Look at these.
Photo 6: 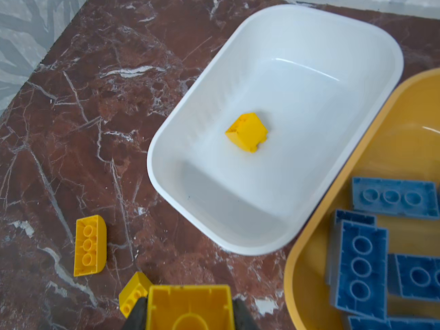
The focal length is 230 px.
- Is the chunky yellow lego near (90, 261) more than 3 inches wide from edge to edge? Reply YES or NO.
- NO
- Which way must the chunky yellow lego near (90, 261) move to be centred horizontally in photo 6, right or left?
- Right
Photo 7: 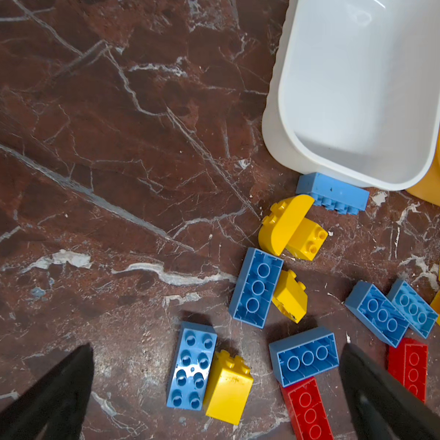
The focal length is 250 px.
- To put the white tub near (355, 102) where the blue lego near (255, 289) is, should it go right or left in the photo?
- Left
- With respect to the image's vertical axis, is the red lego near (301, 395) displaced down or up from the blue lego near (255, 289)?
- Down
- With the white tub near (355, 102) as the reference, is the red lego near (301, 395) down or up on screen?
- Down
